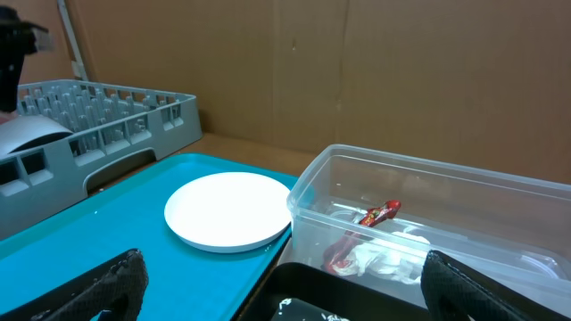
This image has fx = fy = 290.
gripper nearer the teal tray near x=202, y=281 vs the plate near x=227, y=212: the teal tray
